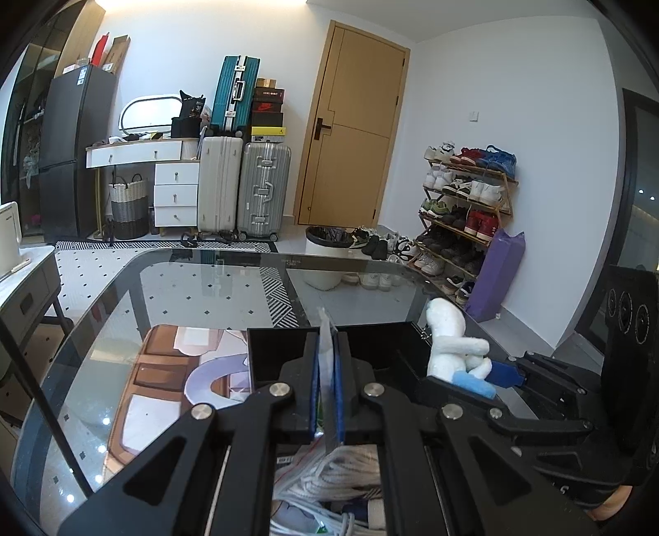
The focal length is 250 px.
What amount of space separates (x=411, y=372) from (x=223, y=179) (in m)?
1.757

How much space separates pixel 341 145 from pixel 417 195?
872 mm

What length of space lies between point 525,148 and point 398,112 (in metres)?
1.532

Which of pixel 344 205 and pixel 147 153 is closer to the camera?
pixel 147 153

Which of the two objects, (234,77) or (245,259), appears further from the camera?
(234,77)

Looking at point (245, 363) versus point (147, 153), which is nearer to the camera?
point (245, 363)

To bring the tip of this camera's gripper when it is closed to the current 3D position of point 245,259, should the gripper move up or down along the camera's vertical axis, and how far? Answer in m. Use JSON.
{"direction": "up", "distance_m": 0.065}

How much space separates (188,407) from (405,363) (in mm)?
234

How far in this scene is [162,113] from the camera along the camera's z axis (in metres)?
1.440

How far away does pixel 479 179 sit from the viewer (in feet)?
4.331

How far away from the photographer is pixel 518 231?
126.2 centimetres

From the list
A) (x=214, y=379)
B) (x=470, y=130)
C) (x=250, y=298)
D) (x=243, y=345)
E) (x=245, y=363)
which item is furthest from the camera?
(x=470, y=130)

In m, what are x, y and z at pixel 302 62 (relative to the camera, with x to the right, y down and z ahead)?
(-0.231, -1.926, 1.696)

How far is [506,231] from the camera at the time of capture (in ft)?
4.425

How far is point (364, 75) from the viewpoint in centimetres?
192.4

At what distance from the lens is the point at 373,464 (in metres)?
0.111

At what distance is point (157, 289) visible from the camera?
351mm

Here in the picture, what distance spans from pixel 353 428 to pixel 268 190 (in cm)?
182.8

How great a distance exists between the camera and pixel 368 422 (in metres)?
0.069

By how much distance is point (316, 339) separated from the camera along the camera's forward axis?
0.374ft

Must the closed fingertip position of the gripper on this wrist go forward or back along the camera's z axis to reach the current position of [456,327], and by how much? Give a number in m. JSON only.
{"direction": "forward", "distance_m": 0.026}

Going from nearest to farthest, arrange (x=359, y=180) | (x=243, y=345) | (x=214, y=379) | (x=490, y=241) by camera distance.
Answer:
(x=214, y=379), (x=243, y=345), (x=490, y=241), (x=359, y=180)

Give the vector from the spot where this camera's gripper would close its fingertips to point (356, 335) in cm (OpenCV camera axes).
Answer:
(2.8, 2.6, 11.7)

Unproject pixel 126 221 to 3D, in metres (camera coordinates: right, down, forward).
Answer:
(-1.519, -0.395, 1.426)

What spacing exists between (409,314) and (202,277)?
0.381 meters

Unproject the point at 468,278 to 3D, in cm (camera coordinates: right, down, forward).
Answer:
(91.9, 3.1, 148.8)

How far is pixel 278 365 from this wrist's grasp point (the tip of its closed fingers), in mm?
128
